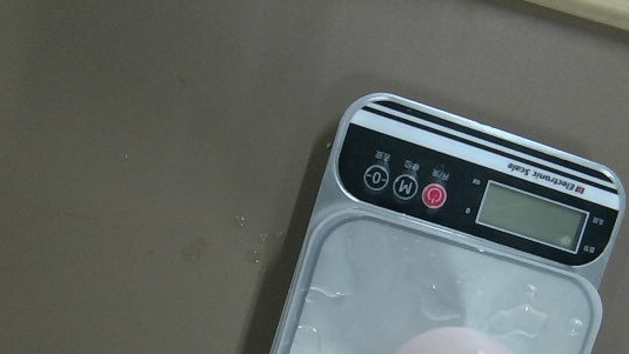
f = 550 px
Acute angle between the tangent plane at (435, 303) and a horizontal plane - 2 degrees
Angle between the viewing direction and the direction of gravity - 3 degrees
